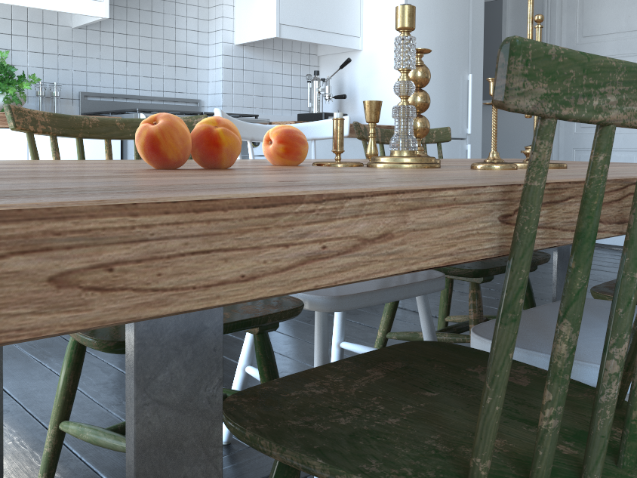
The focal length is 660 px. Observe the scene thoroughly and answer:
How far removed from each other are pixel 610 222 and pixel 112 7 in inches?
126

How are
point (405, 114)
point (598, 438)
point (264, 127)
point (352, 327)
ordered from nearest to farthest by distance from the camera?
point (598, 438), point (405, 114), point (264, 127), point (352, 327)

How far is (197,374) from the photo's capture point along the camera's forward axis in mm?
553

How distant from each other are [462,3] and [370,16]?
0.59m

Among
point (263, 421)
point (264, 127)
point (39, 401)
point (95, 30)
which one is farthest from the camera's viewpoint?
point (95, 30)

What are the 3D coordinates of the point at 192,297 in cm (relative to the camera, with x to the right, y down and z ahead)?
(-7, 3, 37)

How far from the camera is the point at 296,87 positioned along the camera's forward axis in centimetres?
401

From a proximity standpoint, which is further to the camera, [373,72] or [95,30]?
[373,72]

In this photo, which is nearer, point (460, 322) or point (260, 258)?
point (260, 258)

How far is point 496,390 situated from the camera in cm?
57

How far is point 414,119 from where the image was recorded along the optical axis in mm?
1374

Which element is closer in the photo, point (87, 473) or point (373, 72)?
point (87, 473)

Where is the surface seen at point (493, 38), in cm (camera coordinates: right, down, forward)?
(154, -175, 569)

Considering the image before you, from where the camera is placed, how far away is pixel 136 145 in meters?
0.99

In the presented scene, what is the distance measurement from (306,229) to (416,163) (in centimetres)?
82

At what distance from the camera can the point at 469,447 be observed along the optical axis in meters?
0.70

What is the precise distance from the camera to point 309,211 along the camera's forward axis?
1.36 ft

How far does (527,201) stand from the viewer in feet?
1.66

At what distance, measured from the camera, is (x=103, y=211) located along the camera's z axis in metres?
0.33

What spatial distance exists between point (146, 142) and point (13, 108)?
1.51 ft

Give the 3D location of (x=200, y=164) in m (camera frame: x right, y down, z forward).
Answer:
(-0.19, -0.12, 1.04)

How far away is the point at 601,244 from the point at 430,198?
5573 mm

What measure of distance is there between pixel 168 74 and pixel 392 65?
1248 mm
